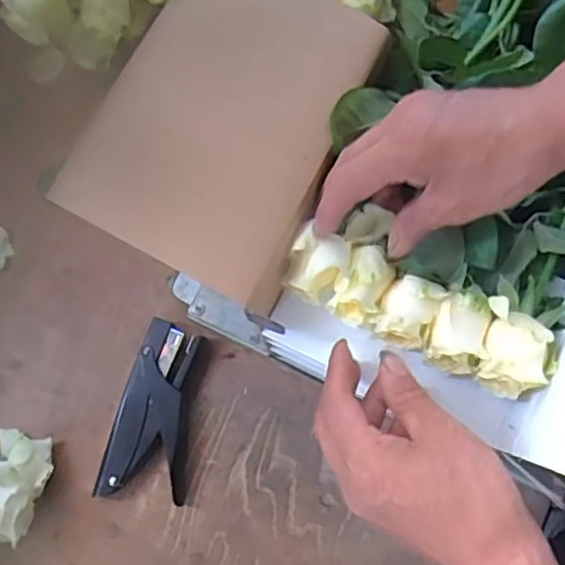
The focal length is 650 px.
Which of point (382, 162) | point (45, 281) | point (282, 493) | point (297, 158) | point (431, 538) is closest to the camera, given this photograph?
point (431, 538)

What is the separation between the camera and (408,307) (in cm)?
39.6

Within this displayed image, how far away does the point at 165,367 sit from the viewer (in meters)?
0.55

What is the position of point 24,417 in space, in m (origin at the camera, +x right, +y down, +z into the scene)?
(-0.225, 0.118, 0.569)

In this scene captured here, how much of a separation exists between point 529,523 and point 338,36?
313 millimetres

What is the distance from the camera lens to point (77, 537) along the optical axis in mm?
546

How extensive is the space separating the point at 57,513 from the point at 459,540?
0.37 meters

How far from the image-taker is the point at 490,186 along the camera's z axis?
356 millimetres

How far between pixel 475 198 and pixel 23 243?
0.43 m

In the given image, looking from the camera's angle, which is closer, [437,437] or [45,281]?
[437,437]

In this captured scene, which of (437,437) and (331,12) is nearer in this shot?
(437,437)

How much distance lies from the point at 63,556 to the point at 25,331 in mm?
196

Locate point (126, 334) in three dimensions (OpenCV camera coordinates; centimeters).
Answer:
(-14.0, 4.7, 58.2)

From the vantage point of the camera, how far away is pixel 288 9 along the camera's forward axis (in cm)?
43.0

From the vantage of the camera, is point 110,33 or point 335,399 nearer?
point 335,399

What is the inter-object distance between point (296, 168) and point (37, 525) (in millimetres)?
375

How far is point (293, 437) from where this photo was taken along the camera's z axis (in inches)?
21.89

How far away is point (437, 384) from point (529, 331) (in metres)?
0.08

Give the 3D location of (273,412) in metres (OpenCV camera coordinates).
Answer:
(-0.008, 0.113, 0.563)

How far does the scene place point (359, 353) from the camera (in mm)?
436

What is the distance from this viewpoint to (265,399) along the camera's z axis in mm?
567

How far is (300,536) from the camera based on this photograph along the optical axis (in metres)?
0.54

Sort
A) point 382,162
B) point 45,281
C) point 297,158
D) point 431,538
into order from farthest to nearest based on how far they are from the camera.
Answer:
1. point 45,281
2. point 297,158
3. point 382,162
4. point 431,538
